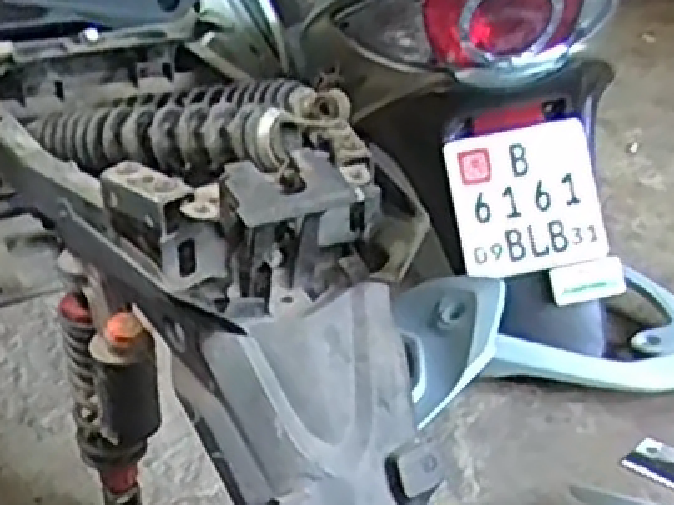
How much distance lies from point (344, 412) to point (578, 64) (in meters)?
0.596

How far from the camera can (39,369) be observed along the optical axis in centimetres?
118.5

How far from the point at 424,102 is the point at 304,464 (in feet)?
1.887

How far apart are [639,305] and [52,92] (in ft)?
2.425

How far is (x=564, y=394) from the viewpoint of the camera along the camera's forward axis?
1.143 meters

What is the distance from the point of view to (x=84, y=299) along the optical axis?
817 mm

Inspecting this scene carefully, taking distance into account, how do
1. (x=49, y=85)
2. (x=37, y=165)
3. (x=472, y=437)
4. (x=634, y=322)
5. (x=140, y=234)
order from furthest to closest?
(x=634, y=322) > (x=472, y=437) > (x=49, y=85) > (x=37, y=165) > (x=140, y=234)

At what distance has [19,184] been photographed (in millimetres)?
803

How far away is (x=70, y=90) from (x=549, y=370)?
60.0 cm

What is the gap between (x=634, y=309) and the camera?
124.5 centimetres

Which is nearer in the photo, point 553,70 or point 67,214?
point 67,214

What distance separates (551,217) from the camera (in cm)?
118.6

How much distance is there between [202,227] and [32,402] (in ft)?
1.799

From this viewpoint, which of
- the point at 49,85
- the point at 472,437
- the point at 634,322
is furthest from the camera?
the point at 634,322

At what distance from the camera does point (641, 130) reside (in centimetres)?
177.6

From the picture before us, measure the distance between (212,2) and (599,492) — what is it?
0.910 m

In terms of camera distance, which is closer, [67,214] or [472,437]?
[67,214]

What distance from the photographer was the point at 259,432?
697mm

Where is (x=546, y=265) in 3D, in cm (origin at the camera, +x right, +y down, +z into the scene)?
(24.7, 1.6, 117.7)

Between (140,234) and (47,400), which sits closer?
(140,234)

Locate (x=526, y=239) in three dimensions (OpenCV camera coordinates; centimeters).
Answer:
(22.4, -1.5, 118.5)

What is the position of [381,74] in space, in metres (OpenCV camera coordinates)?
(0.053, -0.209, 1.199)

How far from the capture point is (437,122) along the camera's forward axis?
117.6 centimetres
